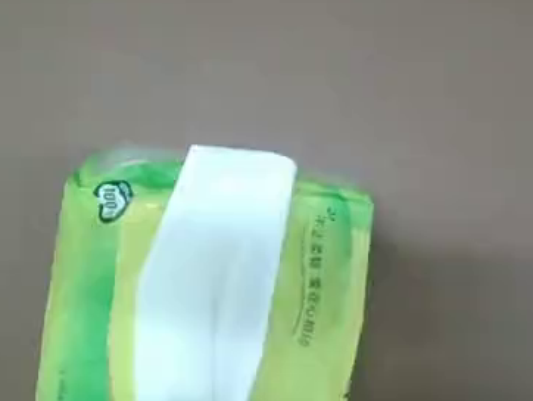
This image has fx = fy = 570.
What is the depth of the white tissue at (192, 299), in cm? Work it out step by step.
Physical size ≈ 4.1 cm
Edges: (137, 289), (267, 314)
Size in pixels = √((267 − 137)² + (314 − 289)²) = 132 px
Distance = focal length × physical size / size in pixels = 570 × 4.1 / 132 = 17.7 cm
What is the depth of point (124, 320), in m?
0.176
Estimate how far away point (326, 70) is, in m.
0.229
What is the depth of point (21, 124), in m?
0.239
